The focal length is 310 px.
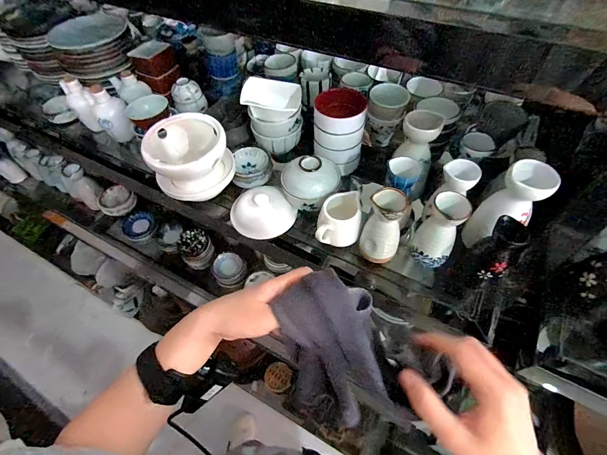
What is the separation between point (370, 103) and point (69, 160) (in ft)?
3.142

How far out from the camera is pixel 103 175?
101.0cm

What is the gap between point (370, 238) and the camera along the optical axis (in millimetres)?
493

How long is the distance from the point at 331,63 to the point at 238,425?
4.288ft

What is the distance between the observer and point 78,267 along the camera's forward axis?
1.437 metres

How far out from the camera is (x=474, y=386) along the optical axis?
0.244 metres

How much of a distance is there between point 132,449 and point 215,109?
67.8 cm

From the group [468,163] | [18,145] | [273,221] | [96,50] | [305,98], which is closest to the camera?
[468,163]

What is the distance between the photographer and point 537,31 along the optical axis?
0.481 meters

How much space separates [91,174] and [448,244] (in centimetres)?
107.0

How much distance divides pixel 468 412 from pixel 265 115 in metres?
0.548

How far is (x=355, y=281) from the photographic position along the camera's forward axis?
63.9 cm

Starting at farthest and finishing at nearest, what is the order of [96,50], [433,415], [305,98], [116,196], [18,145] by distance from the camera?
[18,145] > [116,196] > [96,50] > [305,98] > [433,415]

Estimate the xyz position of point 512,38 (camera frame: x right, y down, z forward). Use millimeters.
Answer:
(344, -311, 512)

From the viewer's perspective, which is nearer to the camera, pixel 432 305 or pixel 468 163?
pixel 468 163

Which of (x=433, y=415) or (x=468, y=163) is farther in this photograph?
(x=468, y=163)

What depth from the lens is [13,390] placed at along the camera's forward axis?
3.928ft

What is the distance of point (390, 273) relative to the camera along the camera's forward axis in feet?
2.049

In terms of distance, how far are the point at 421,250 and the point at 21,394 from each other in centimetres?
158.7

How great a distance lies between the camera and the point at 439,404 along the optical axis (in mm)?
244

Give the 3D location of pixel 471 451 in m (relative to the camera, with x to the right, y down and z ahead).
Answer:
(0.124, 0.165, 0.230)

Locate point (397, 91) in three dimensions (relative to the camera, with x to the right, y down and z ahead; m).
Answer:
(0.186, -0.269, 0.616)

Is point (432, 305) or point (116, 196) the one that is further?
point (116, 196)
